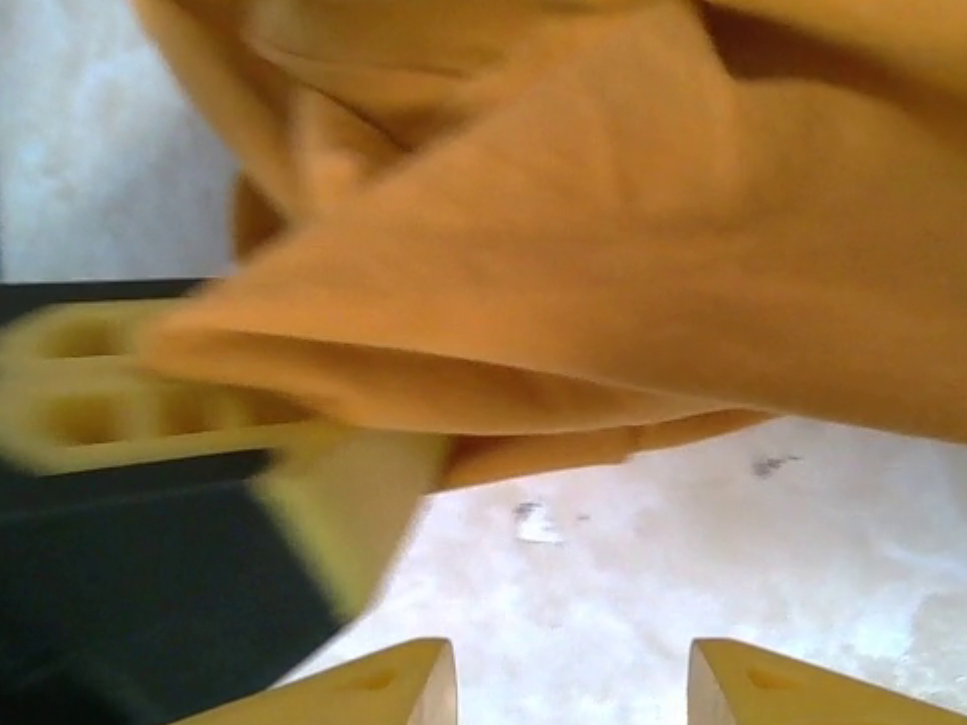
[request] The orange cloth seen at (640, 170) — how far ahead of the fingertips along the approach axis in centimetres? Return JSON.
[reply] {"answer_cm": 3.4}
[request] Which direction and how far sideways to align the fingertips with the orange cloth seen at (640, 170) in centimetres? Return JSON. Count left as positive.
[reply] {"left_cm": -0.9}
[request] As viewed from the wrist camera, by how much is the orange cloth seen at (640, 170) above or below the gripper's line in centimetres? Return JSON. Count down as positive.
[reply] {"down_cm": -5.3}
